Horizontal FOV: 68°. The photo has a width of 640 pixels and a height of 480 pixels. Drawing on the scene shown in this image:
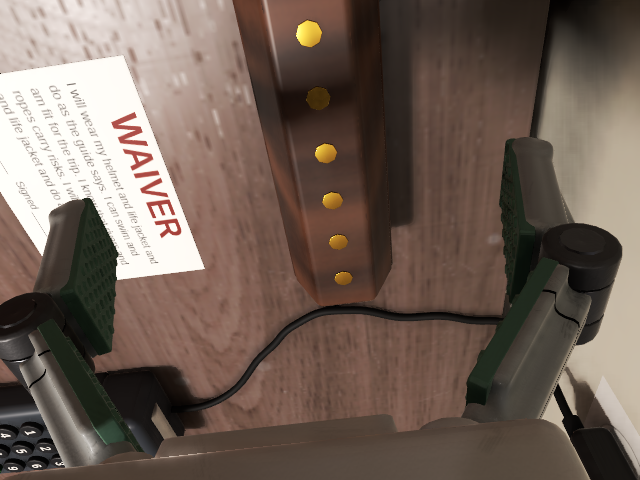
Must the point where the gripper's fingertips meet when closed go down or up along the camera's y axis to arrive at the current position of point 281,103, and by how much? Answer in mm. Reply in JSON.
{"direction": "up", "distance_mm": 43}

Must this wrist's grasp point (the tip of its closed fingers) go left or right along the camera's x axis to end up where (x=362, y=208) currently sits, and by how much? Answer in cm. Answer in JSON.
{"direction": "right", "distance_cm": 2.7}

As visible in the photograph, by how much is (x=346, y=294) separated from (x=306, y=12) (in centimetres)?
14.5

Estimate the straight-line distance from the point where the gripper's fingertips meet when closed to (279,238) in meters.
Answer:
0.163

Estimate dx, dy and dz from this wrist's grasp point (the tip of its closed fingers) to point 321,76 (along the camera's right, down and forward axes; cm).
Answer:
(0.8, -5.2, 2.8)

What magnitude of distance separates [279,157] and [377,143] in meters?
0.046

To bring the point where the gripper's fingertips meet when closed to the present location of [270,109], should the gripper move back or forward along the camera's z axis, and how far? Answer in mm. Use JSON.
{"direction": "forward", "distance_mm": 46}

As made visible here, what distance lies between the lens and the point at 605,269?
98 mm

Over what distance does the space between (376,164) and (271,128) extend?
2.07 inches

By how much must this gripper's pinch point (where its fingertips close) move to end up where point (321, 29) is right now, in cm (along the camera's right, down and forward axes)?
(0.7, -6.5, 1.8)

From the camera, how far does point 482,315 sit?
1.222ft

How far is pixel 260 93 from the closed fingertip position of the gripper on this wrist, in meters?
0.074

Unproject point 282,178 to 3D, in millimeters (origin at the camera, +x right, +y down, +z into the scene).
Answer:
(-18, -30, 228)

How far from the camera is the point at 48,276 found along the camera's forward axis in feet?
0.397

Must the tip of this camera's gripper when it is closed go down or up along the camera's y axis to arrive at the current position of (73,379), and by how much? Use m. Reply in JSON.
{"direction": "down", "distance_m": 0.040}

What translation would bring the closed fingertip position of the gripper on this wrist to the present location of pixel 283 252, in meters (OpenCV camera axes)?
(-0.018, 0.022, 0.169)

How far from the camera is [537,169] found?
5.10 inches

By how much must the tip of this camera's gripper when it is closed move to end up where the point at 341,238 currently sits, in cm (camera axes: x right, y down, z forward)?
(1.8, 1.2, 7.7)

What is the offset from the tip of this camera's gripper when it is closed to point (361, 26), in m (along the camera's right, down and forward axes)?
(0.023, -0.070, 0.025)

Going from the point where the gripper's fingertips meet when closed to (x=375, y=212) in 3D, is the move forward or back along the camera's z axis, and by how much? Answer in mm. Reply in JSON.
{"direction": "forward", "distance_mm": 79}
